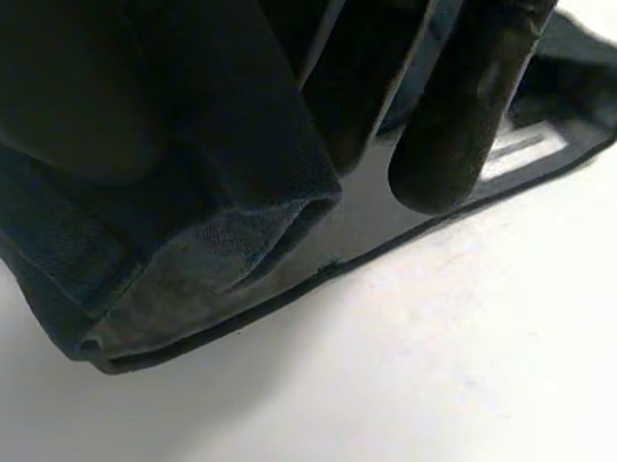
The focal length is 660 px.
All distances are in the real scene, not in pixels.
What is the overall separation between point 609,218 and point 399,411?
0.576 feet

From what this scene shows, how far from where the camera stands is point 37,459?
0.167 m

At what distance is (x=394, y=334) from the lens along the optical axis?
23.9 cm

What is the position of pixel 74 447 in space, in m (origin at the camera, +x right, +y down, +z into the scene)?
(-0.063, 0.058, 0.172)

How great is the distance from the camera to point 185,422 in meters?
0.189

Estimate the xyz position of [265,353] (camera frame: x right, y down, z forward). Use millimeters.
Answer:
(-14, 39, 211)

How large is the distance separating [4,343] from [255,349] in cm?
7.6

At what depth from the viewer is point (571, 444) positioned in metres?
0.253

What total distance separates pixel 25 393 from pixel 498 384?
16.4cm

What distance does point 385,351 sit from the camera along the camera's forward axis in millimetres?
233

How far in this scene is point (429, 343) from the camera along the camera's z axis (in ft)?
0.801

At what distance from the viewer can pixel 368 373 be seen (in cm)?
22.6

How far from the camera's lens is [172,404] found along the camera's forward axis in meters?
0.189

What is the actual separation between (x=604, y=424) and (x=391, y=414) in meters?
0.096

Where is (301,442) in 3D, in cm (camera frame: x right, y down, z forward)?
(-0.2, 6.4, 20.4)

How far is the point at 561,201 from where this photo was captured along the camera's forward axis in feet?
1.064
